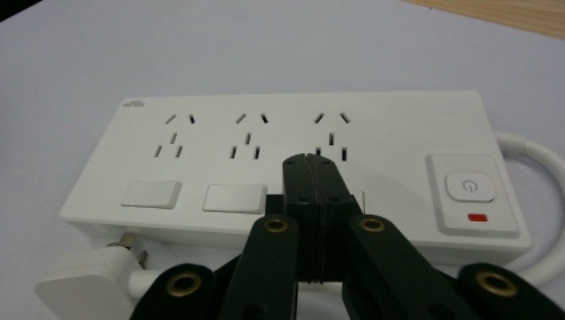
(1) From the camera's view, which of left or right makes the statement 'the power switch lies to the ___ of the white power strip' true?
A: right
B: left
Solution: A
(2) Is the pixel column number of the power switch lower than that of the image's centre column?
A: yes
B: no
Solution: B
